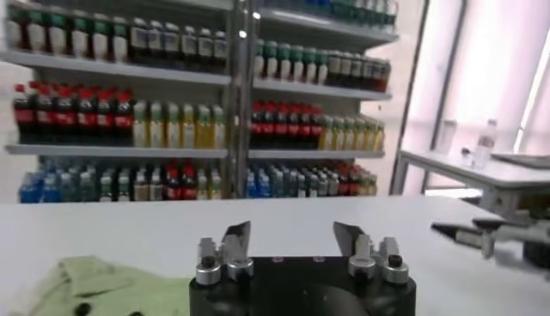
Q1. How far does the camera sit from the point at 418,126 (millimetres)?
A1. 2570 millimetres

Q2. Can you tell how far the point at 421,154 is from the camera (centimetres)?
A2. 147.8 centimetres

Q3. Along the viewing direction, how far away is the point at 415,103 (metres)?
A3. 2.491 metres

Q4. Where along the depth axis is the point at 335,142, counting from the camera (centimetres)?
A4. 163.9 centimetres

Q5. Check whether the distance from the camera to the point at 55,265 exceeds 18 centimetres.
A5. Yes

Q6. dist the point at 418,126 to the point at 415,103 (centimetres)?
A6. 22.3 centimetres

